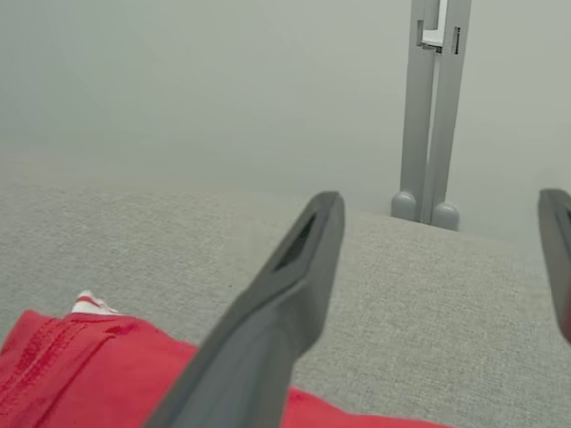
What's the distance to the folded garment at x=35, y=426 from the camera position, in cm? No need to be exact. 23 centimetres.
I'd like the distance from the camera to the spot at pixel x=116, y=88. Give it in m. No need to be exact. 0.95 metres.
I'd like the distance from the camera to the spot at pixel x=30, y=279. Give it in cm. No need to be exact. 39 centimetres.
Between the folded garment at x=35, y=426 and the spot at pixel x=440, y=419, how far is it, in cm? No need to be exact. 18 centimetres.
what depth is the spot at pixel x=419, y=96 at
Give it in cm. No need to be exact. 68 centimetres.
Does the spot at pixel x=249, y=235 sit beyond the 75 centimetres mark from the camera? No.
